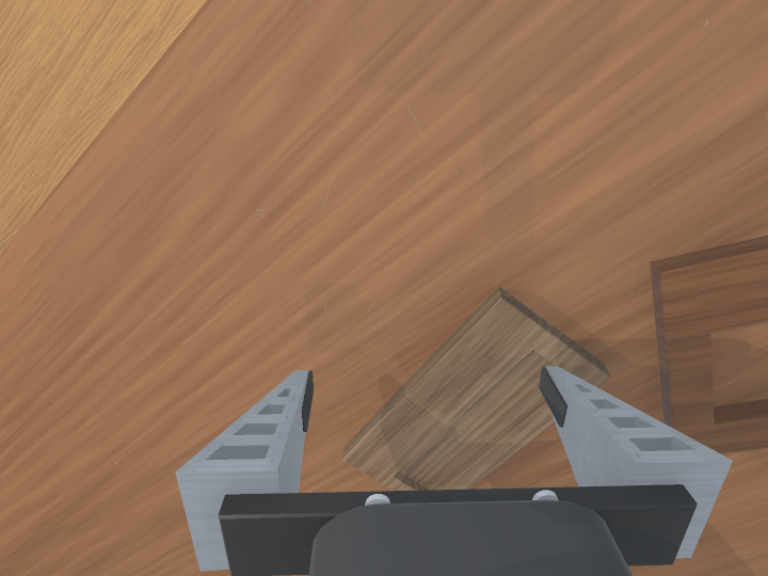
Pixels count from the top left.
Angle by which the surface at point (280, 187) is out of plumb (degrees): 90 deg
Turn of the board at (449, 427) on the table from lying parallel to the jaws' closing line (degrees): 55 deg
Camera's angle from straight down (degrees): 27 deg
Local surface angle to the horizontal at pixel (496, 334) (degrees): 0 deg
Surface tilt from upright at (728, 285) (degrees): 90 deg
